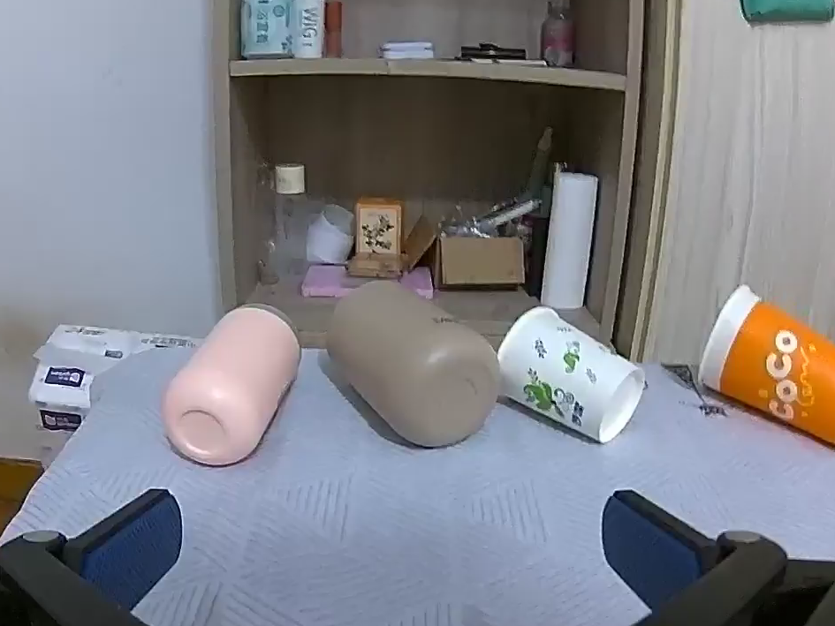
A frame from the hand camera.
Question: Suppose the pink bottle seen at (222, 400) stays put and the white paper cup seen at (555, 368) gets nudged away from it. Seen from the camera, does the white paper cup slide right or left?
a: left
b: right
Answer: b: right

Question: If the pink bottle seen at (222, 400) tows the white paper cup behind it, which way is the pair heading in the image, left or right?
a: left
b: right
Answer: a: left

